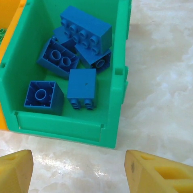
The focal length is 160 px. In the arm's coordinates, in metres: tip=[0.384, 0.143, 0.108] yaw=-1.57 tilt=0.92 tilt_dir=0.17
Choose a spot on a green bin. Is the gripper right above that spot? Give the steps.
Green bin: at (62, 124)
Spot straight below the gripper: (97, 165)
Offset right in the picture ~ -0.028 m
Offset up in the picture ~ 0.036 m
Picture right, in the arm's axes = (cos(yaw), sin(yaw)) = (cos(-1.57), sin(-1.57)) = (0.001, -1.000)
Picture up, in the arm's axes = (-sin(yaw), cos(yaw)) = (1.000, 0.001)
Move = offset right * picture right + offset up * picture up = -0.028 * (0.001, -1.000) + 0.036 * (1.000, 0.001) = (0.036, 0.028) m
New position = tip + move = (0.384, 0.143) + (0.036, 0.028) = (0.420, 0.171) m
Length of the move = sqrt(0.036**2 + 0.028**2) = 0.046 m
Lined up (within 0.02 m)? 0.046 >= 0.02, so no
